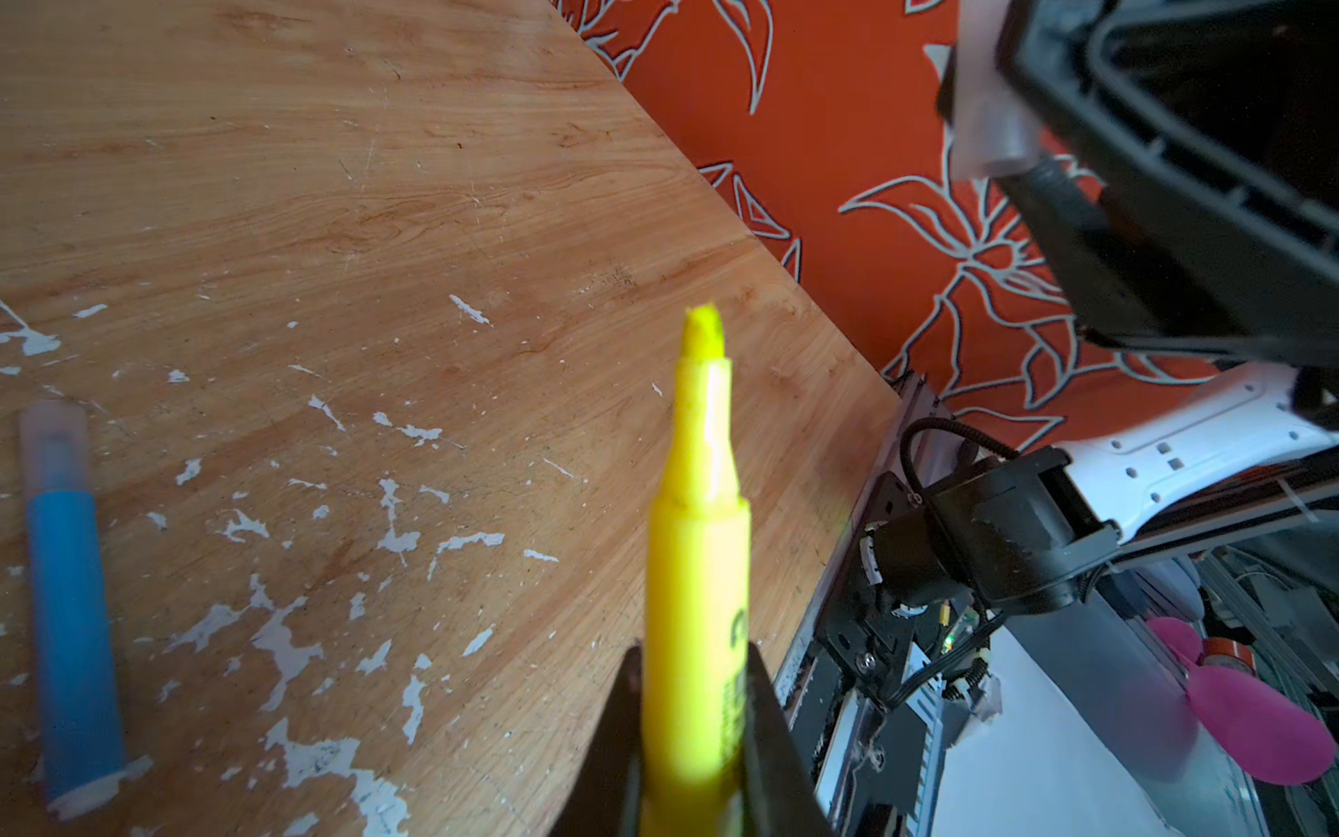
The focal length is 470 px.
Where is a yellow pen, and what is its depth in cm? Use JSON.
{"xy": [694, 646], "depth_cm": 6.3}
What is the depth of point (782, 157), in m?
0.602
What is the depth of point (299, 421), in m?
0.226
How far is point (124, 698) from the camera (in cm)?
16.0
